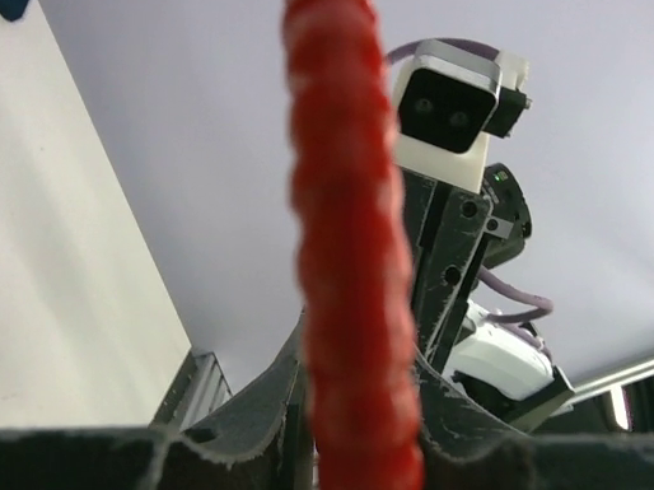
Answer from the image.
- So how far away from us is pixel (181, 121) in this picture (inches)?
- 29.7 in
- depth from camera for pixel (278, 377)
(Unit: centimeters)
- 10.0 cm
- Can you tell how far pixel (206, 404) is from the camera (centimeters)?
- 71.1 cm
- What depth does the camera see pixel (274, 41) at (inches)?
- 29.0 in
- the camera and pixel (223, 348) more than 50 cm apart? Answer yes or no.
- yes
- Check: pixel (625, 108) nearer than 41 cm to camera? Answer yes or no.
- no
